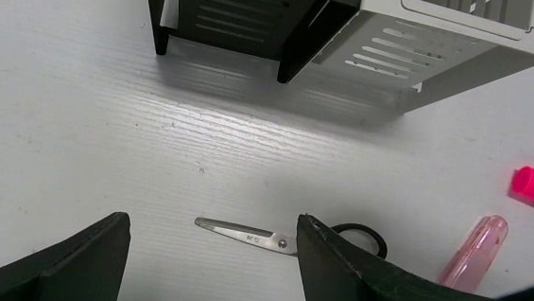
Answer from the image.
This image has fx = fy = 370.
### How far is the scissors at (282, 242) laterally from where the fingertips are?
right by 5.1 centimeters

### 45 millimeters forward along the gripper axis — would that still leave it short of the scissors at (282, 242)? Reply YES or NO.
YES

